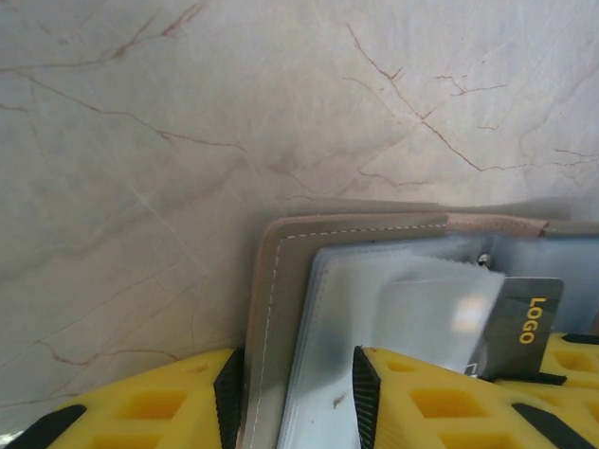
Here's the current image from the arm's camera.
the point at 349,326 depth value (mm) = 97
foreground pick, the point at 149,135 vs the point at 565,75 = point at 149,135
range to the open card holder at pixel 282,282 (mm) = 88
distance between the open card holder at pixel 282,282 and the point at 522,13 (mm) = 93
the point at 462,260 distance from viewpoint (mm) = 115
